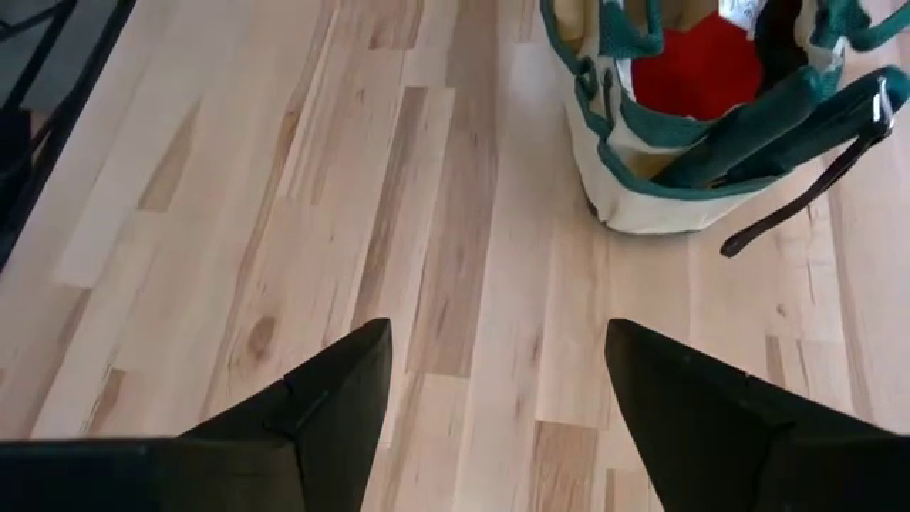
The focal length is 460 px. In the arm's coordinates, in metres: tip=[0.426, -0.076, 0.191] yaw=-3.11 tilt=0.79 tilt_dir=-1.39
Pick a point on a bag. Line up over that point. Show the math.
Bag: at (671, 168)
Where the gripper would land: (529, 413)
Offset right in the picture ~ 0.074 m
Offset up in the picture ~ 0.098 m
Picture right, in the arm's axes = (cos(yaw), sin(yaw)) = (cos(-3.11), sin(-3.11)) = (-1.000, -0.032)
Picture up, in the arm's axes = (-sin(yaw), cos(yaw)) = (0.032, -1.000)
Move = offset right * picture right + offset up * picture up = 0.074 * (-1.000, -0.032) + 0.098 * (0.032, -1.000) = (-0.071, -0.100) m
Goal = tip + move = (0.426, -0.076) + (-0.071, -0.100) = (0.355, -0.176) m
Distance to move = sqrt((-0.071)**2 + (-0.100)**2) = 0.123 m
Lined up before moving (within 0.02 m)? 0.123 >= 0.02, so no
